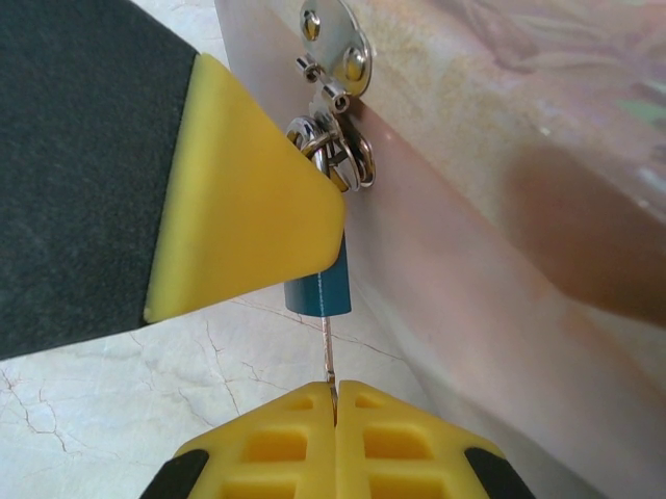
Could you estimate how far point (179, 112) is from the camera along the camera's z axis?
48 mm

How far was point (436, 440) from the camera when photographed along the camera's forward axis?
2.61 inches

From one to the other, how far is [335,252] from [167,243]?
0.037 meters

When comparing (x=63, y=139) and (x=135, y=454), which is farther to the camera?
(x=135, y=454)

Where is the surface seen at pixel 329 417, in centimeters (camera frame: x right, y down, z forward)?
(0.0, 3.0, 7.4)

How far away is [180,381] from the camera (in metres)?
0.175

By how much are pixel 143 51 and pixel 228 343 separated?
0.485 feet

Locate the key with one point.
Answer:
(330, 355)

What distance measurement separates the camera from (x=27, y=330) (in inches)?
1.68

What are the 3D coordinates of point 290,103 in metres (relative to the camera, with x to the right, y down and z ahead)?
(-0.011, -0.043, 0.118)

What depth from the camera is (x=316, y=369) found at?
0.162 metres

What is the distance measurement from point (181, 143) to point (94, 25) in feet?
0.049

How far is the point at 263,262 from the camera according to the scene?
60mm

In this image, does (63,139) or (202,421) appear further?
(202,421)

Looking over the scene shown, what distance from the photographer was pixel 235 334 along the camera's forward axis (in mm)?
179

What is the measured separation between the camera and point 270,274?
0.204 feet

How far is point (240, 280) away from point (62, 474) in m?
0.172
